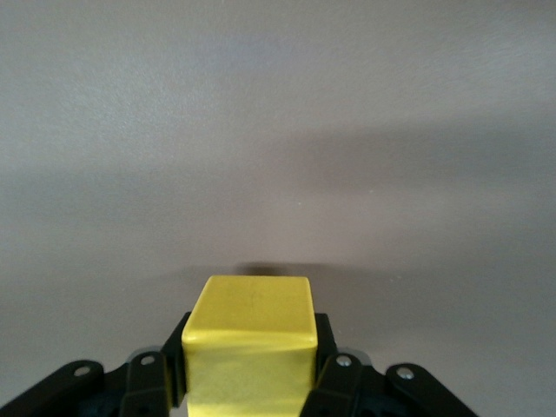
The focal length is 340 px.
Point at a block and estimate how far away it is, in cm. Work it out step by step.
Location: (252, 334)
Edges: (182, 346), (317, 346)
Span in the image = 317 - 182 = 135 px
Real span ≈ 4.8 cm
Distance from the camera = focal length · real span / span in the image = 340 · 4.8 / 135 = 12.1 cm
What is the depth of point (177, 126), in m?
0.171
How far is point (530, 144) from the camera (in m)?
0.159
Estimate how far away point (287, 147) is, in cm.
16.9
